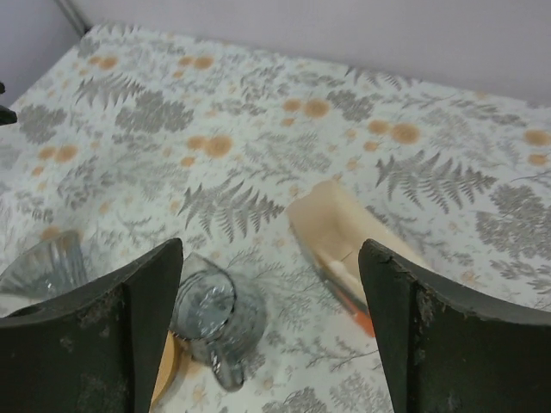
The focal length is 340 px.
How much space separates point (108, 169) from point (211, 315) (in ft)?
1.031

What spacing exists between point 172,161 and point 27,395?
51.1 cm

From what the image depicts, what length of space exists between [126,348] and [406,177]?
446 millimetres

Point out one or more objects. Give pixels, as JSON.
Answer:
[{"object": "packet", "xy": [349, 232]}, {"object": "clear glass handled cup", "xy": [211, 311]}]

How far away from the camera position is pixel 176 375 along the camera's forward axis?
0.386 metres

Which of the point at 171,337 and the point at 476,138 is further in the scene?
the point at 476,138

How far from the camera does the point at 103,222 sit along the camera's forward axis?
50.7 centimetres

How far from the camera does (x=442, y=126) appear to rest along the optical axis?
502mm

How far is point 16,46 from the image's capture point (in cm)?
71.5

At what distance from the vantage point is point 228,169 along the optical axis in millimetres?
521

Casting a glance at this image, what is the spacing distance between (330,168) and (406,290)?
0.406m

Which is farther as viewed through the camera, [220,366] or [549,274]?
[549,274]

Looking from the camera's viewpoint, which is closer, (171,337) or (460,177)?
(171,337)

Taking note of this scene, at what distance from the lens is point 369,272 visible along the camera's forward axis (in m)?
0.136

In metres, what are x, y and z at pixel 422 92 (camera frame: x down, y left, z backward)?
(-0.186, -0.239, -0.541)

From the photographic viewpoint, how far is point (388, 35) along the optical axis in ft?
1.726

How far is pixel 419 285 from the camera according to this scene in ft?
0.303

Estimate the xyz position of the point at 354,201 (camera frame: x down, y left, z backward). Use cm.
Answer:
(-0.6, -7.5, -31.7)
